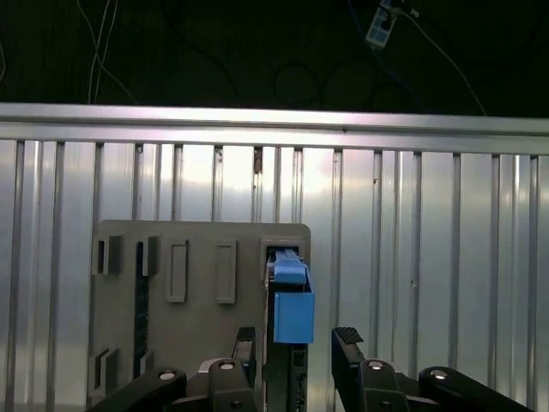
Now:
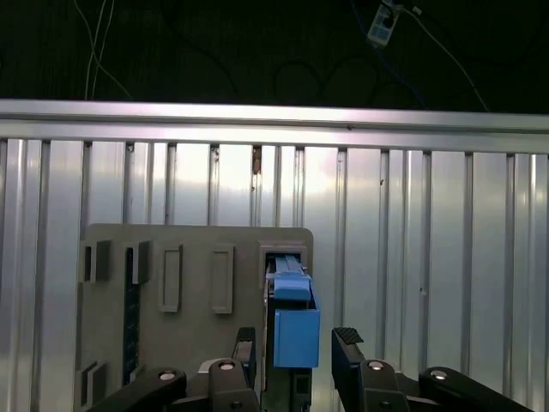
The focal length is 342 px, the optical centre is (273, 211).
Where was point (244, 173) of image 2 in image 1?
[246, 173]
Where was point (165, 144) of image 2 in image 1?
[171, 145]
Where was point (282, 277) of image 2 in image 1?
[281, 264]
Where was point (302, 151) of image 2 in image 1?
[300, 152]
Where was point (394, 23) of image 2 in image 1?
[391, 25]
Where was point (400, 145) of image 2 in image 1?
[392, 146]
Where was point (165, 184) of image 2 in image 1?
[172, 183]
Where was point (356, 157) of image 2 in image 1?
[351, 157]
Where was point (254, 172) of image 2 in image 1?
[255, 172]
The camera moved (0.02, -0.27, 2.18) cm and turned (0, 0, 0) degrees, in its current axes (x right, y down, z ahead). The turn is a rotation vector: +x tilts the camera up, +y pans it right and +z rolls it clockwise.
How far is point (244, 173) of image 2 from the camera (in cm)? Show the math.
In image 1: (246, 173)
Lens distortion: small
With the camera's turn undone = (246, 173) rotated by (0, 0, 0) degrees = (246, 173)
Disparity in x = 246 − 244 = 2 px, too small to triangulate
Depth ≈ 31.7 cm
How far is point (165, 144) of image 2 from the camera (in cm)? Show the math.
In image 1: (171, 145)
Lens distortion: small
With the camera's turn undone = (171, 145) rotated by (0, 0, 0) degrees = (171, 145)
Disparity in x = 171 − 165 = 6 px, too small to triangulate
Depth ≈ 31.8 cm
